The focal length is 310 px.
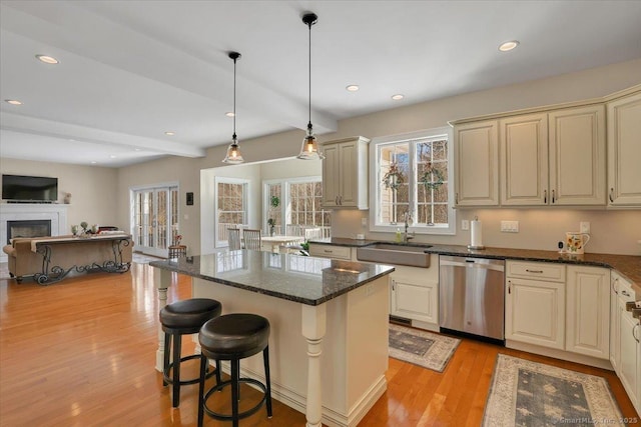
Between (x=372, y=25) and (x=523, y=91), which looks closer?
(x=372, y=25)

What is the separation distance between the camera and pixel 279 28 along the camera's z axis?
2383 mm

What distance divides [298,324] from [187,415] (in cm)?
93

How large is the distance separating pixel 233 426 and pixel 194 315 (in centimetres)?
73

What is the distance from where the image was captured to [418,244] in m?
3.81

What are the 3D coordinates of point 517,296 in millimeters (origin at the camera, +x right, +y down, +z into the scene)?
(1834, 775, 2869)

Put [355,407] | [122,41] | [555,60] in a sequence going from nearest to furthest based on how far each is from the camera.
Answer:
[355,407] → [122,41] → [555,60]

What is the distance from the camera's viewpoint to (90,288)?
537 cm

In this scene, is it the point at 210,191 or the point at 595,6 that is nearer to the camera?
the point at 595,6

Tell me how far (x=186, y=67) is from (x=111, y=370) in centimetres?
273

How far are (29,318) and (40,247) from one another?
250 centimetres

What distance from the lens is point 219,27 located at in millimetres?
2355

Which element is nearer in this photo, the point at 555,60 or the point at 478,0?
the point at 478,0

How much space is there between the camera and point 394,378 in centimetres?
249

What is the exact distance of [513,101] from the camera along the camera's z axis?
3375mm

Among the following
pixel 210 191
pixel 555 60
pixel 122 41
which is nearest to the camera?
pixel 122 41

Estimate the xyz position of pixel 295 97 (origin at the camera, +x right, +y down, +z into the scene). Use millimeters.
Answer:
(-308, -1460, 3869)

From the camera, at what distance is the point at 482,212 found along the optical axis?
3.60 metres

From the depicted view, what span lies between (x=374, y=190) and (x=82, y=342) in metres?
3.81

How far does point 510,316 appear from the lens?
115 inches

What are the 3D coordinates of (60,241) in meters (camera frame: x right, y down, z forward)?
(-4.92, 0.53, 5.82)

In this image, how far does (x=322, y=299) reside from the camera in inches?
62.1

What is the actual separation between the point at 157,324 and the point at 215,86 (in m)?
2.80
